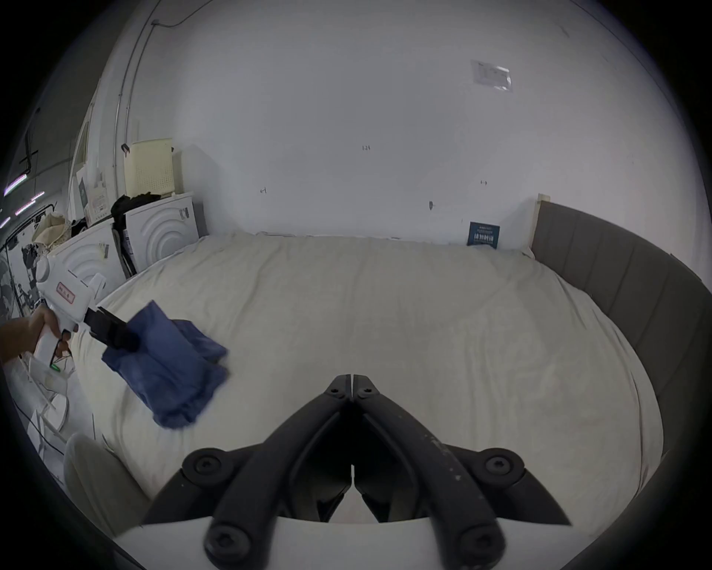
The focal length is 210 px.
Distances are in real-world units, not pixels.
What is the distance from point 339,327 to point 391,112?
1037mm

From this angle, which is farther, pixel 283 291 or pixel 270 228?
pixel 270 228

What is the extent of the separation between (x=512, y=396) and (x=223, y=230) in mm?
1769

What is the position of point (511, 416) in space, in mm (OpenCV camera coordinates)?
(238, 202, 223)

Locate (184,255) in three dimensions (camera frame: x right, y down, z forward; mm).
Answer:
(-894, -155, 856)

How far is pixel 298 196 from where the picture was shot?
1.12 meters

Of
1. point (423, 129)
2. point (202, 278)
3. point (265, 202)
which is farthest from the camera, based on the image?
point (265, 202)

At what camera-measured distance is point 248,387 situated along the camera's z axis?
11.40 inches

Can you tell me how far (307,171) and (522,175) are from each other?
3.851 feet

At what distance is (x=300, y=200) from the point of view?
1127 millimetres

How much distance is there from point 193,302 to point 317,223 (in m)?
0.83

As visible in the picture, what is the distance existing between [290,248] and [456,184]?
2.839ft

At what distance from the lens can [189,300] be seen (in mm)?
503

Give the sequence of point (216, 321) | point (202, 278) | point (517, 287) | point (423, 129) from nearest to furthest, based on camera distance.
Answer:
point (216, 321) < point (517, 287) < point (202, 278) < point (423, 129)

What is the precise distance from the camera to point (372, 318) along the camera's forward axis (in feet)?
1.47

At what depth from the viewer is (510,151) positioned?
74.1 cm

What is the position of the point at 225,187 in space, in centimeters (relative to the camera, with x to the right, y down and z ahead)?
(-91.2, -68.2, 118.7)

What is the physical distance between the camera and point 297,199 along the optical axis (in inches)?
44.46

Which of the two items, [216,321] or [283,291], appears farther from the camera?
[283,291]

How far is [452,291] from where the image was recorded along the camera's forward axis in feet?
1.77

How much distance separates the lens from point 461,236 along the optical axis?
1019 mm

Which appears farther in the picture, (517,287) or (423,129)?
(423,129)

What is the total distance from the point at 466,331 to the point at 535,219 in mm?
938
